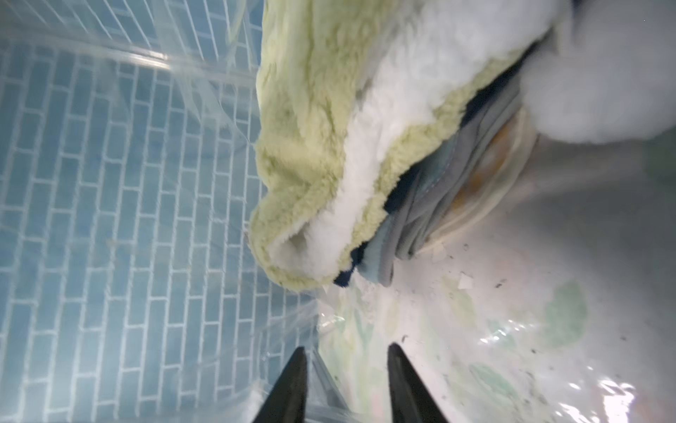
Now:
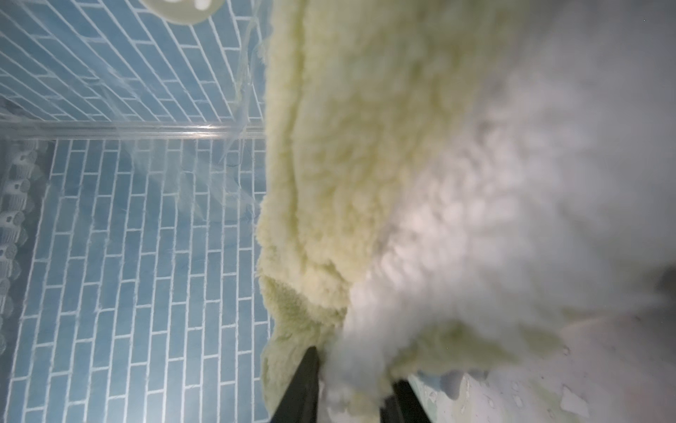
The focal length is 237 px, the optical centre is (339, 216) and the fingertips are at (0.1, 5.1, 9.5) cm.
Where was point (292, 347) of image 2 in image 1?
[285, 194]
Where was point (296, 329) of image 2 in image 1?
[291, 184]
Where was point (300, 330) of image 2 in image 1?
[293, 184]
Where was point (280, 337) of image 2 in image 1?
[276, 189]
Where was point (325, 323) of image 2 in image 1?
[313, 184]
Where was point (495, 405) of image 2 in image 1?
[417, 305]
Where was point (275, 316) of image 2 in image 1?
[274, 181]
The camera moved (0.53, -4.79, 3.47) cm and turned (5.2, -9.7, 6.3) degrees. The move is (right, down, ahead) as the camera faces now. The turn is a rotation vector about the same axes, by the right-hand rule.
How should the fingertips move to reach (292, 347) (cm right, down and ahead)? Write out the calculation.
In image 1: (285, 194)
Lens distortion: small, but non-square pixels can throw off triangulation
Estimated depth ≈ 9.7 cm
Right of the camera ≈ -1.9 cm
Down from the camera ≈ 5.0 cm
From the fingertips = (right, down, depth) − fingertips = (-1.9, 5.0, 9.7) − (0.1, 5.1, 9.5) = (-2.0, -0.1, 0.2) cm
Between the fingers? yes
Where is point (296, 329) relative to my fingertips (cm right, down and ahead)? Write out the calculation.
In image 1: (291, 184)
Lens distortion: small, but non-square pixels can throw off triangulation
Estimated depth ≈ 9.8 cm
Right of the camera ≈ -1.8 cm
Down from the camera ≈ 4.3 cm
From the fingertips = (right, down, depth) − fingertips = (-1.8, 4.3, 9.8) − (0.1, 5.1, 9.5) = (-1.9, -0.8, 0.3) cm
Between the fingers? maybe
